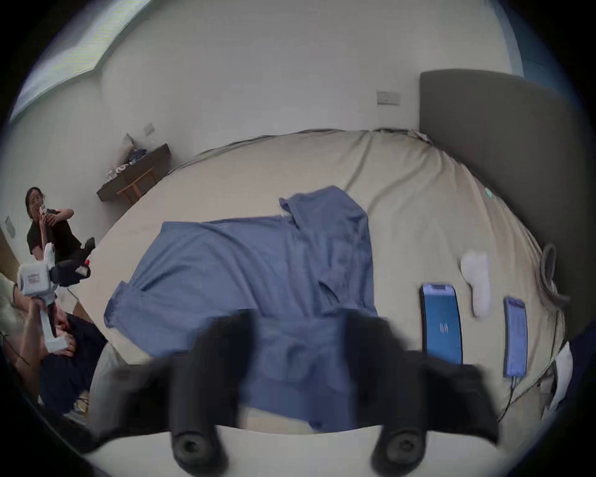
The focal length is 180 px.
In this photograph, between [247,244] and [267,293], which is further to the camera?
[247,244]

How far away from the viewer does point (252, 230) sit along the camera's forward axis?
41.1 centimetres

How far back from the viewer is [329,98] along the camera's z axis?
38.89 inches

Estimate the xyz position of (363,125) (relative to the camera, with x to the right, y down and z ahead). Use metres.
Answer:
(0.492, -0.847, 1.086)

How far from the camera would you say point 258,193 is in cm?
56.1

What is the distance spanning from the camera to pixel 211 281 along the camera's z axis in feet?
1.06

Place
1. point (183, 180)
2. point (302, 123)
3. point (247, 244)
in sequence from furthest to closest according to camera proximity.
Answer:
point (302, 123) > point (183, 180) > point (247, 244)

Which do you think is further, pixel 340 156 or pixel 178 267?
pixel 340 156

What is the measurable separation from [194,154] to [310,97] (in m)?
1.19

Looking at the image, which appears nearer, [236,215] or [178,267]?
[178,267]

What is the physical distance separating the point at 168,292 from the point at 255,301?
0.22 metres

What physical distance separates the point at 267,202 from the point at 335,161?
1.183 feet

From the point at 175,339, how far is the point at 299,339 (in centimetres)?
22.6

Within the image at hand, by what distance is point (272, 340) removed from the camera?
22.9 centimetres

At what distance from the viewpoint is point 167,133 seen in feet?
4.05

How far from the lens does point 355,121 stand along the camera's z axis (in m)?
1.08

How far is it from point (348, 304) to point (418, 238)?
0.22m

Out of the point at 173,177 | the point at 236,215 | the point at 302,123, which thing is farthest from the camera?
the point at 302,123

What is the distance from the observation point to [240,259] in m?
0.35

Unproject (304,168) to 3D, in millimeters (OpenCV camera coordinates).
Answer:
(26, -274, 650)

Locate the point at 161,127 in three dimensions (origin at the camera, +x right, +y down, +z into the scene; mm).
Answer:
(-1361, -1110, 1176)

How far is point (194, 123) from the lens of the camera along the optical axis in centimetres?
118.1

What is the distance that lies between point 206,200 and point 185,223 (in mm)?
136
